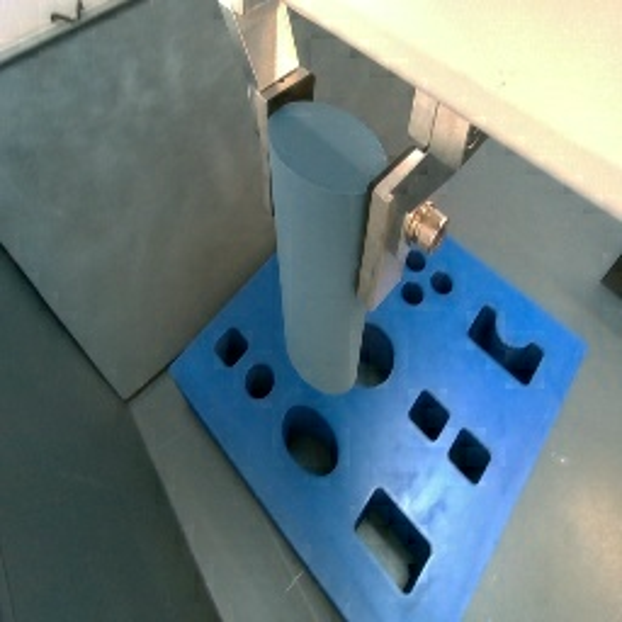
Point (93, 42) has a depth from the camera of 11.8 inches.
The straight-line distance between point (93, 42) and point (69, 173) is 3.2 inches.
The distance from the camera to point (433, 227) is 4.3 inches.
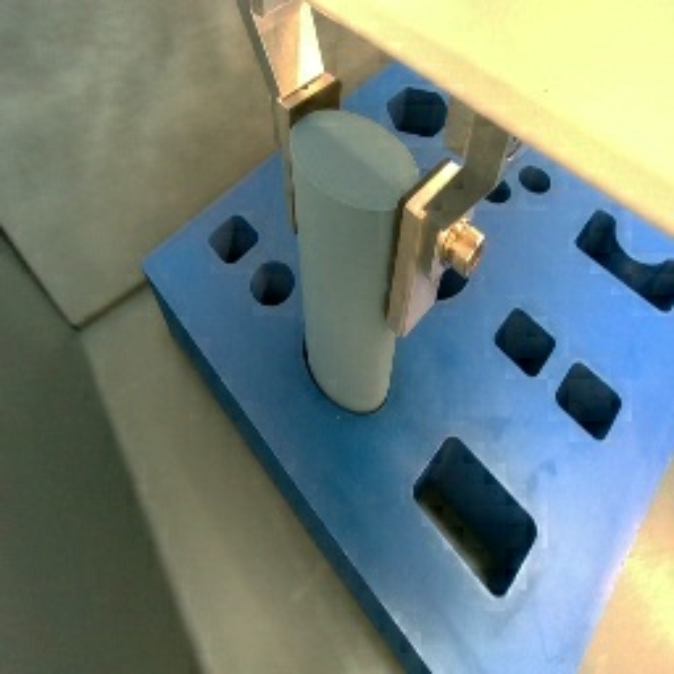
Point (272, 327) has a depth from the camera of 7.7 inches.
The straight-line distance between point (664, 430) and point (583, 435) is 1.4 inches.
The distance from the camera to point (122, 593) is 6.4 inches.
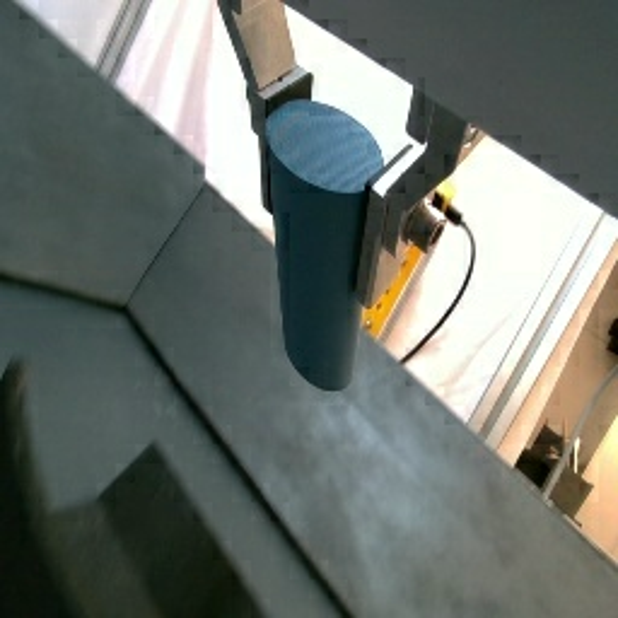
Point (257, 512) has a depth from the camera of 13.1 inches.
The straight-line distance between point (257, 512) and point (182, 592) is 5.4 inches.
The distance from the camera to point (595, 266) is 17.7 inches.
